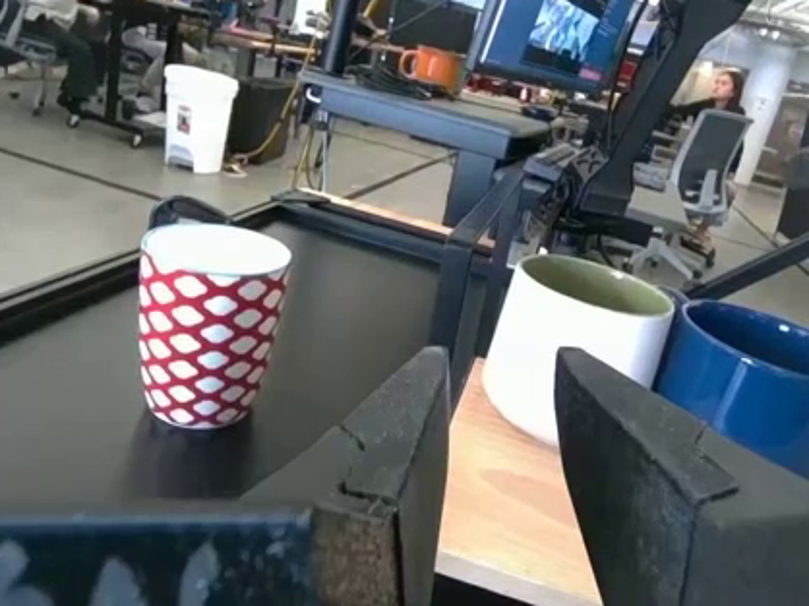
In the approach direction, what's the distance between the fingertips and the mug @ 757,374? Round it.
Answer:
That'd be 19 centimetres.
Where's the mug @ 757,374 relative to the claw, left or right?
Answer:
I'm going with right.
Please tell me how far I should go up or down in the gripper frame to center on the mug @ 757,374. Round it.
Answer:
It's 11 centimetres down.
